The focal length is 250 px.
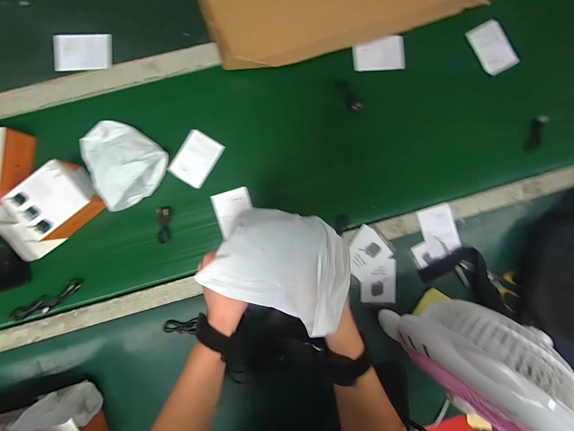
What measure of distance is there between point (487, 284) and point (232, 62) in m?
0.686

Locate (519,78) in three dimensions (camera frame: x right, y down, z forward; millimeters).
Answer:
(565, -333, 615)

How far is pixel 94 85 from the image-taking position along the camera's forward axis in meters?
0.503

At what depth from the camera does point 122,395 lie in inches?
20.81

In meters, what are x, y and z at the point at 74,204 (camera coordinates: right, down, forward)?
(-0.374, -0.019, 0.445)

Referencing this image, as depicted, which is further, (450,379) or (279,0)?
(279,0)

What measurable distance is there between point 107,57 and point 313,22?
428 millimetres

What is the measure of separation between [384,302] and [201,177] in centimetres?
45.4

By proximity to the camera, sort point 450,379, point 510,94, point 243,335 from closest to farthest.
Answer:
1. point 450,379
2. point 243,335
3. point 510,94

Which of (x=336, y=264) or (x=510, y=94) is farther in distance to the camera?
(x=510, y=94)

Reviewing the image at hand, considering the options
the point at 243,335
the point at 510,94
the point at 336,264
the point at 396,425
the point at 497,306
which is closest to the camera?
the point at 336,264

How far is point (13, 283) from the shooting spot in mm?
465

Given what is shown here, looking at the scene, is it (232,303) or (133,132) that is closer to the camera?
(232,303)

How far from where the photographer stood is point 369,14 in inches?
20.69

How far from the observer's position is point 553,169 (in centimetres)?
53.7

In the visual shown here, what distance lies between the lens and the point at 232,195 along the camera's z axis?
20.12 inches

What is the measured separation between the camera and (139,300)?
0.500 metres

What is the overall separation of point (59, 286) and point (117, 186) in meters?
0.245

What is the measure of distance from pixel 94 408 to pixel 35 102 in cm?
59.9

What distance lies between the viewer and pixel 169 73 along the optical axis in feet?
1.657

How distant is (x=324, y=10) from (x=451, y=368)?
0.688 m

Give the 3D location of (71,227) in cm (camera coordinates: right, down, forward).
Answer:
(-40.3, 2.2, 47.3)

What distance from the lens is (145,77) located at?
0.505 meters
